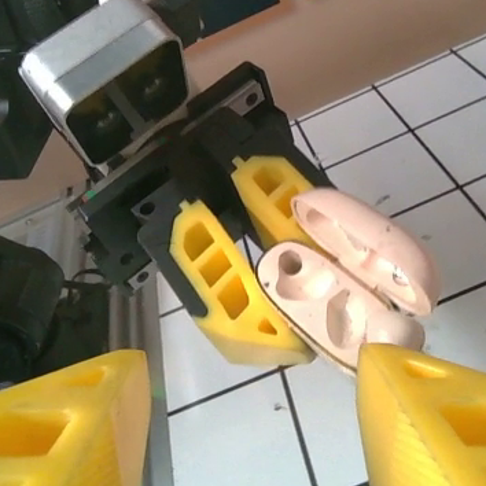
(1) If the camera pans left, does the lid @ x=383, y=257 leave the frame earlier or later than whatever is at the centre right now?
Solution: Earlier.
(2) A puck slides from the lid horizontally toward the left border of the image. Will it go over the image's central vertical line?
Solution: Yes.
